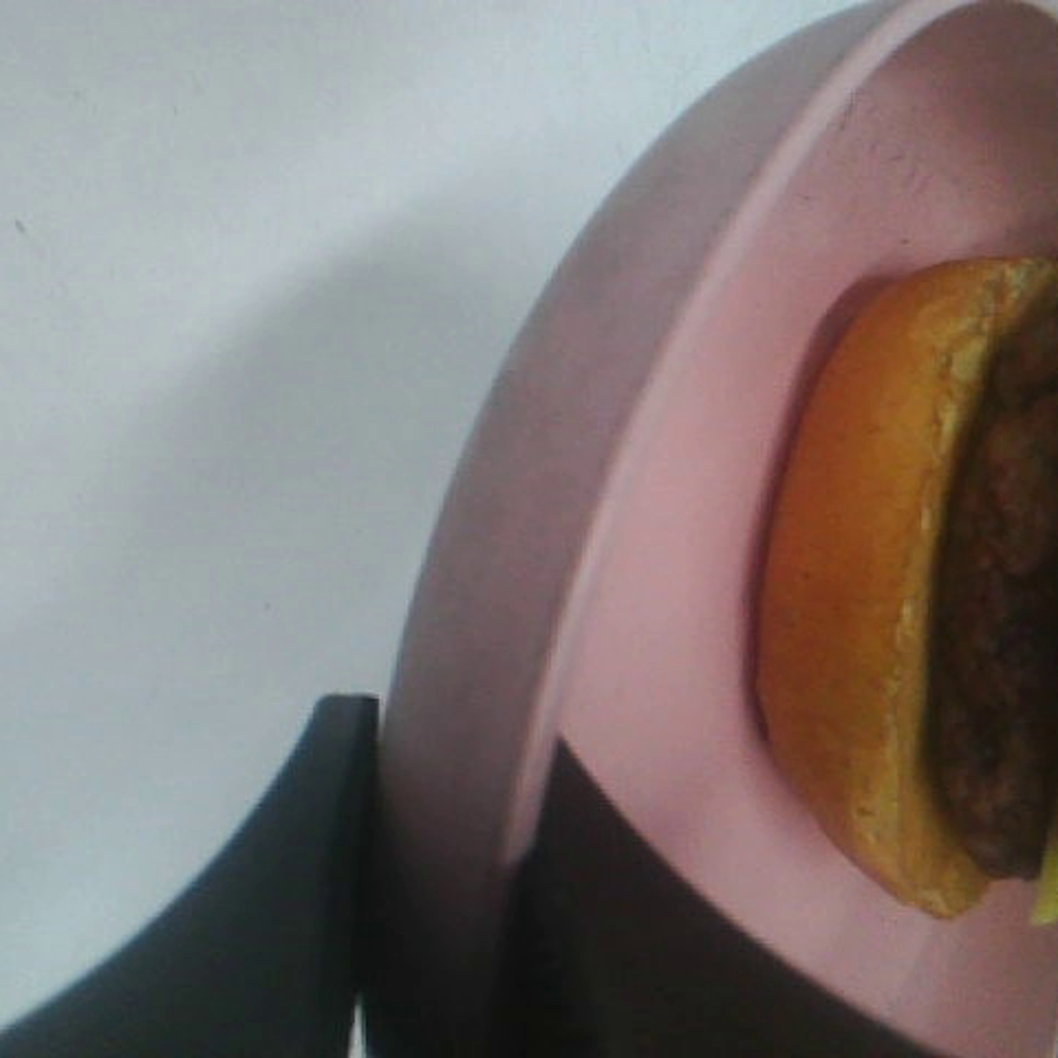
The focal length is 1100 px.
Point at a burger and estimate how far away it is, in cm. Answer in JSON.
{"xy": [942, 607], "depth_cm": 14.9}
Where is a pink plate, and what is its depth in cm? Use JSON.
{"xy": [909, 133], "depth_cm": 15.3}
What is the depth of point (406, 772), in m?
0.093
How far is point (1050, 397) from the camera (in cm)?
14.4
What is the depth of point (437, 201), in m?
0.310
